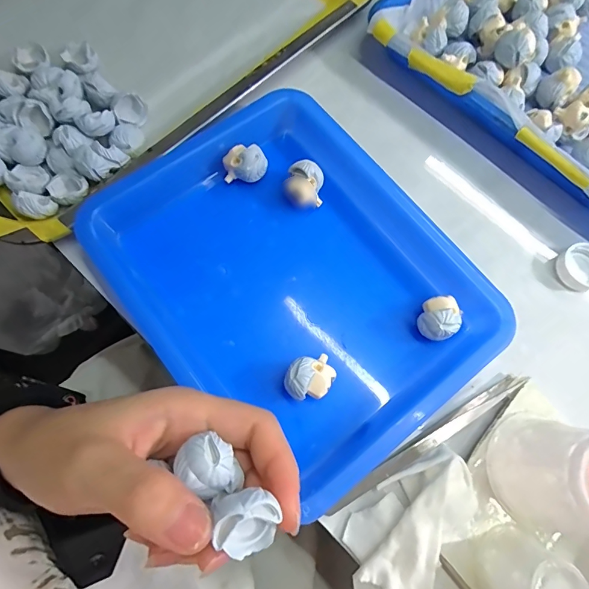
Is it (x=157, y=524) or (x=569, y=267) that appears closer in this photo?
(x=157, y=524)

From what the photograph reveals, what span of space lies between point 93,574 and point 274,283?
0.180 metres

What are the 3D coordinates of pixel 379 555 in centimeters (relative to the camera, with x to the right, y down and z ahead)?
(4.2, 13.1, 20.1)

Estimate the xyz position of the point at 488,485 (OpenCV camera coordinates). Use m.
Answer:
(0.105, 0.104, 0.218)

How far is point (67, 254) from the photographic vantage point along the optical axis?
0.250 metres

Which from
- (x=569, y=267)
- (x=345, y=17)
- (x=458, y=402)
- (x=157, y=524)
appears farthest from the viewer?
(x=345, y=17)

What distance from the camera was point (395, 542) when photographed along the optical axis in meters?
0.200

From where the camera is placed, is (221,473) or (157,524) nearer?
(157,524)

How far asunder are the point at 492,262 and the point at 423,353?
0.084 m

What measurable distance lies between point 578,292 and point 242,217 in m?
0.227

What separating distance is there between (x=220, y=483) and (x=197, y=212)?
172 mm

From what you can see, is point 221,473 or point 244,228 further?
point 244,228

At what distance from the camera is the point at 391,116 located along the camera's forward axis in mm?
307

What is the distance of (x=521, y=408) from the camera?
0.755 ft

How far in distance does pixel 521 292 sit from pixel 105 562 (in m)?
0.288

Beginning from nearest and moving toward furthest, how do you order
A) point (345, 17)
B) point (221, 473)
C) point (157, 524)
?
point (157, 524)
point (221, 473)
point (345, 17)

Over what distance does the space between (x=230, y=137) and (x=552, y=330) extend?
0.801ft

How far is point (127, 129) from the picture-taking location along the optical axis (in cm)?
27.4

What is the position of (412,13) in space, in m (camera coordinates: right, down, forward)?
(0.092, -0.219, 0.312)

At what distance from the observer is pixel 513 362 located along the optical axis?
248 millimetres

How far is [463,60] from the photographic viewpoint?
0.966 ft

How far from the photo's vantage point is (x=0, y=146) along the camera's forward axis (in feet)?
0.822

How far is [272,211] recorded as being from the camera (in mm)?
270
